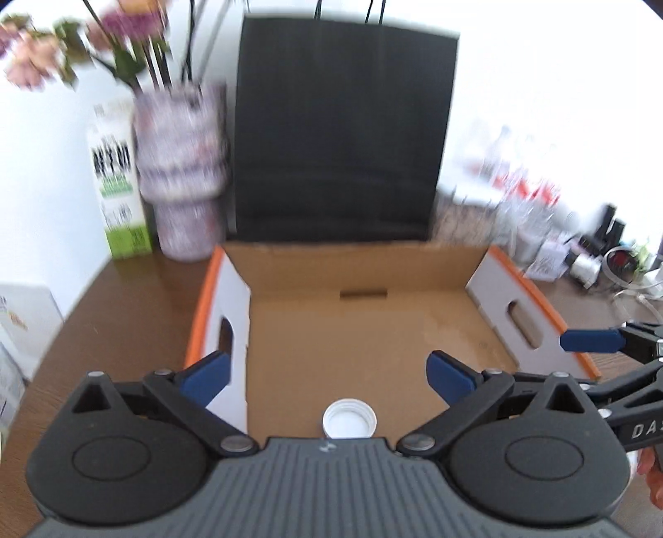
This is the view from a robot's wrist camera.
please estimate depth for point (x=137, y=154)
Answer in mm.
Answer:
323 mm.
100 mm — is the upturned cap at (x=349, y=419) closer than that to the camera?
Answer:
Nope.
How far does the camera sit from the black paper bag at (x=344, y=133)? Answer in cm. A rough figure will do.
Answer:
33 cm.
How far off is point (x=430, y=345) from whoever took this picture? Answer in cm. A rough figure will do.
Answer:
31 cm.
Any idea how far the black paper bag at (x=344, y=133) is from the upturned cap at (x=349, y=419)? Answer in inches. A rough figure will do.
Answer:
12 in.
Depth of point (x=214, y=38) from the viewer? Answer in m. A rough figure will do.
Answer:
0.32 m.
